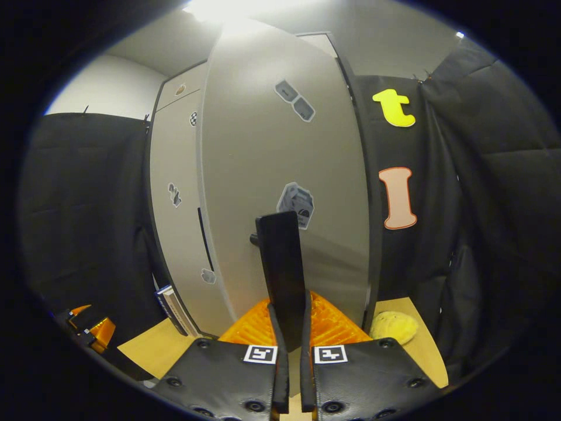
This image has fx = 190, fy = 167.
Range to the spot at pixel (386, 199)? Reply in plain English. 78.4 centimeters from the camera.
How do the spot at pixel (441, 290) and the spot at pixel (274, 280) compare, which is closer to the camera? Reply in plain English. The spot at pixel (274, 280) is nearer.
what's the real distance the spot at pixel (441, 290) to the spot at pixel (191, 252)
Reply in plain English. Estimated: 117.2 centimeters.
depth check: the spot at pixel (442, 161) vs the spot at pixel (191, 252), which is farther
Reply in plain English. The spot at pixel (442, 161).
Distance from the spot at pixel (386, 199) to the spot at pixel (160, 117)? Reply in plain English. I'd say 95.8 centimeters.
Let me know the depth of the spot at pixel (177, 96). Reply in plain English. It's roughly 37.4 centimeters from the lens.
